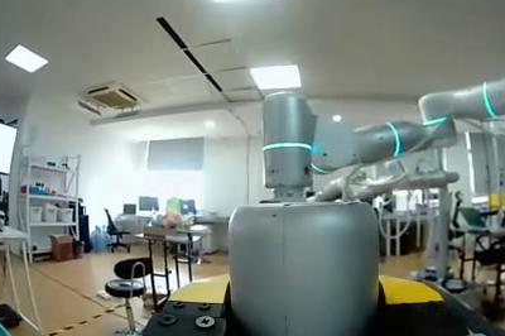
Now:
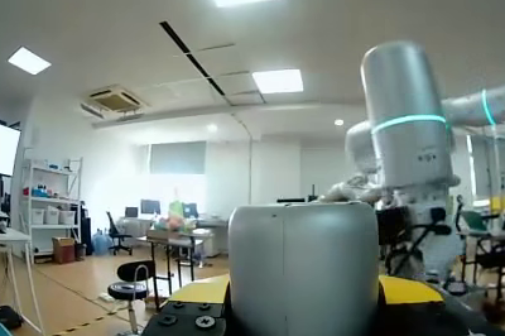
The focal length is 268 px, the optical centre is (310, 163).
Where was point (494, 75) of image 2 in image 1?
[493, 71]
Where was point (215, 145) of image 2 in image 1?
[212, 142]
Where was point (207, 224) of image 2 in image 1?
[205, 220]
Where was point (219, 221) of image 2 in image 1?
[216, 218]
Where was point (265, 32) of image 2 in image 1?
[263, 27]
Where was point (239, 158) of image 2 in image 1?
[236, 154]
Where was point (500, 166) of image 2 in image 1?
[499, 162]
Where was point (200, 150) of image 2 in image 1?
[198, 147]
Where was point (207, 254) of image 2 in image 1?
[205, 251]
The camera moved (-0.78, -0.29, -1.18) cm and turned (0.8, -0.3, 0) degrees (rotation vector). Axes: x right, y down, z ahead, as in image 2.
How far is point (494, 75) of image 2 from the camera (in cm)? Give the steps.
In image 1: (493, 71)
Lens distortion: too large to triangulate
Depth ≈ 291.8 cm
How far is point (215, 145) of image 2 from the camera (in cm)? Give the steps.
In image 1: (212, 142)
Lens distortion: too large to triangulate
Depth ≈ 500.6 cm
